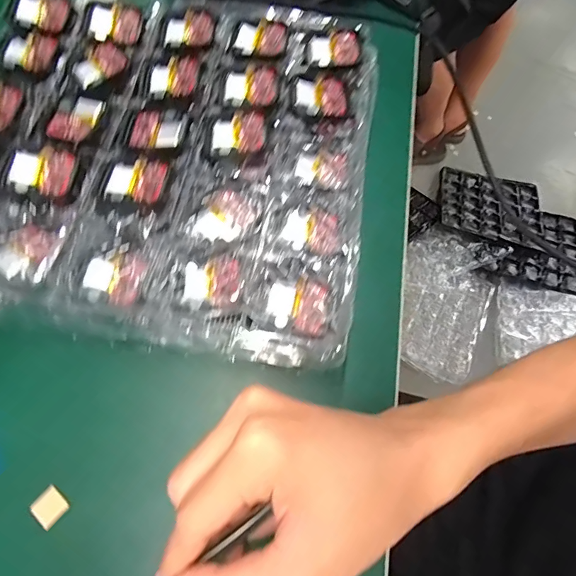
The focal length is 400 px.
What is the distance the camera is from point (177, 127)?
26.6cm

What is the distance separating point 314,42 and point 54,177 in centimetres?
21.1

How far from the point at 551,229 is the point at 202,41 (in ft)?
3.732

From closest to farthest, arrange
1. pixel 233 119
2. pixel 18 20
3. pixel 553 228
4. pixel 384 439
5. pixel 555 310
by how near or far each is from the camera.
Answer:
pixel 384 439 < pixel 233 119 < pixel 18 20 < pixel 555 310 < pixel 553 228

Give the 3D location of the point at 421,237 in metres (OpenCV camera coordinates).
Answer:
(0.364, -0.138, 1.081)

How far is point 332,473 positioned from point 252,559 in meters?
0.050

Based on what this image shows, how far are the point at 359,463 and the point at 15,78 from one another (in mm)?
332

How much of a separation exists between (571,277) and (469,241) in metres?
0.254

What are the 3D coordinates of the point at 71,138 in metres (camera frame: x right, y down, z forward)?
(-0.142, -0.098, 0.261)

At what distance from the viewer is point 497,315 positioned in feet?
3.289

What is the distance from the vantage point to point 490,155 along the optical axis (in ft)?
4.523

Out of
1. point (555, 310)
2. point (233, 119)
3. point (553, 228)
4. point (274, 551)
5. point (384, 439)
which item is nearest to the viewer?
point (274, 551)

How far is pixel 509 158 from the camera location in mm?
1345

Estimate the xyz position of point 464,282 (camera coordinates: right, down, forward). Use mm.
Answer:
(456, -14, 1025)

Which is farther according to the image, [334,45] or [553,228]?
[553,228]

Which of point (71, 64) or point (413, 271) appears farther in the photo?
point (413, 271)

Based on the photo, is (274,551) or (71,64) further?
(71,64)

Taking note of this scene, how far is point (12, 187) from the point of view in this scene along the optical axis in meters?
0.241

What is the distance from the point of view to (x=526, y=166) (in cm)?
134.4

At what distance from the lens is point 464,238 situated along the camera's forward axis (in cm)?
107.8

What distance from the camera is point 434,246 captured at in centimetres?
107.0

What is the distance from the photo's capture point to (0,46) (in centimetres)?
28.8

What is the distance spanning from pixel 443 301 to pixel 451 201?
31.8cm
